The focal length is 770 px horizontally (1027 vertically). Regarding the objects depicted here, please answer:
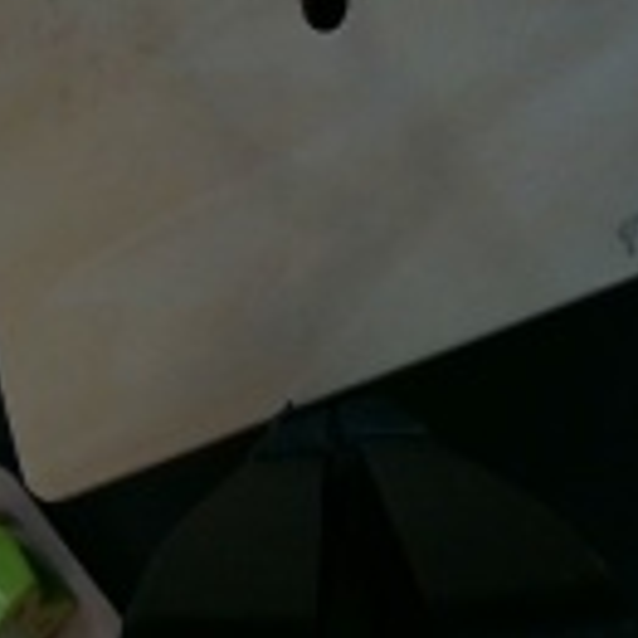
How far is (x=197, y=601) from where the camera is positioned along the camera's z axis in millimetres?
77

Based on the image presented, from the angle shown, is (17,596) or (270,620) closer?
(270,620)

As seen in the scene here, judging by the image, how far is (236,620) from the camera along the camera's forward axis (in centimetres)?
7.4

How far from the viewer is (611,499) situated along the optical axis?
9.06 inches

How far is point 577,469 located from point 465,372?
3.9 centimetres

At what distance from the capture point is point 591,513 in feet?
0.758

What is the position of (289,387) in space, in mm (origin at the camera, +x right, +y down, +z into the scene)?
(-5, 8, 124)

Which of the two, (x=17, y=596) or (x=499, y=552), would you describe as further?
(x=17, y=596)

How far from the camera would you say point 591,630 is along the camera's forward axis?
73 millimetres

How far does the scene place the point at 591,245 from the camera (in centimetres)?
11.4

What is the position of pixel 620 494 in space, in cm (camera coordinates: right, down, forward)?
(8.9, 3.9, 22.9)

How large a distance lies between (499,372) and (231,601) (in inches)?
6.76

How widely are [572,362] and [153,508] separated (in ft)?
0.467

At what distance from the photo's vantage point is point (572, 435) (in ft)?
0.760

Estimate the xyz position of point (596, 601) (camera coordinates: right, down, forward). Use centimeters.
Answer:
(2.7, 2.0, 7.5)

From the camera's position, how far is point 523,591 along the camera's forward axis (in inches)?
2.99

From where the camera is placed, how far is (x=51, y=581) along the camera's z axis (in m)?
0.258

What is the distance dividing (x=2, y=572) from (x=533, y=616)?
0.685 feet

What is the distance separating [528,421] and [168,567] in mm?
172
